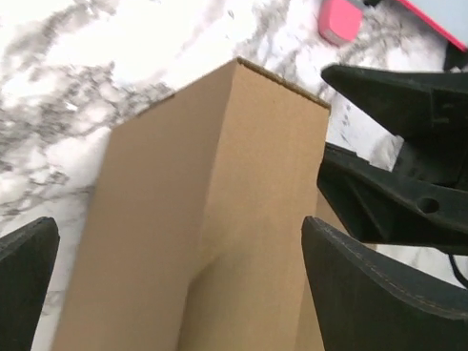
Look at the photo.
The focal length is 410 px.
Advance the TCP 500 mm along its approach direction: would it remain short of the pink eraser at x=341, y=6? no
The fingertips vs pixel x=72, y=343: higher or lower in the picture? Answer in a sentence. In the picture, the fingertips appear higher than pixel x=72, y=343.
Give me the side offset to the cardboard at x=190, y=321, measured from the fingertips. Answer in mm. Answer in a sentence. The left-right offset of the cardboard with respect to the end effector is 4 mm right.
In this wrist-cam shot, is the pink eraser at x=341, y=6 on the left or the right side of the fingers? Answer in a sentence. The side of the gripper that the pink eraser at x=341, y=6 is on is the right.
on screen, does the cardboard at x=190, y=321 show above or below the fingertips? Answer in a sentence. In the picture, the cardboard at x=190, y=321 is below the fingertips.
